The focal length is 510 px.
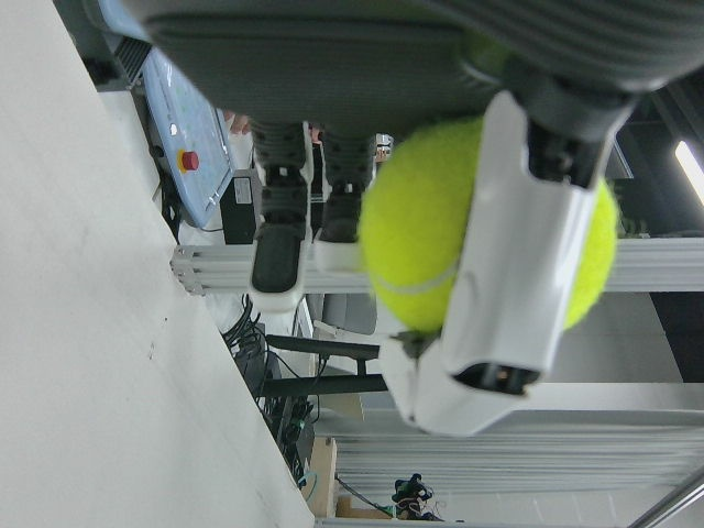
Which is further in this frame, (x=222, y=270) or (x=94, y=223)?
(x=222, y=270)

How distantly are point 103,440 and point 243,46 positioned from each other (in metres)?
0.49

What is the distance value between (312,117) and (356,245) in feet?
0.30

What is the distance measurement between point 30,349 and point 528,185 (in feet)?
1.36

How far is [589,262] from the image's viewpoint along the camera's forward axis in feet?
0.33

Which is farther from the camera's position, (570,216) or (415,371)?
(415,371)

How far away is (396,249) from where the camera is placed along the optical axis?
9.9cm

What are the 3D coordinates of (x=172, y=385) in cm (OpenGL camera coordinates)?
(-22.1, -14.8, -61.6)

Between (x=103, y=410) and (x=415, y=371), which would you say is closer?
(x=415, y=371)

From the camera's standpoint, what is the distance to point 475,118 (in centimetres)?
9.7

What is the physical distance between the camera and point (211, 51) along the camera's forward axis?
0.08 metres

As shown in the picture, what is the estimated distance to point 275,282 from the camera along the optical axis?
0.18 meters

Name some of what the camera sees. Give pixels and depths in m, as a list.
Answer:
- ball (419, 237): 0.096 m

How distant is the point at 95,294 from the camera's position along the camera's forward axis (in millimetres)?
468

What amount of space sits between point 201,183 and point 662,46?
77.4cm

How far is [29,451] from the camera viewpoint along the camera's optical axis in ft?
1.24

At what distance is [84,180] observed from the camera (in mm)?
447

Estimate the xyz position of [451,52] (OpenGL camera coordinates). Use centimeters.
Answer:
(1.6, 3.4, -8.2)
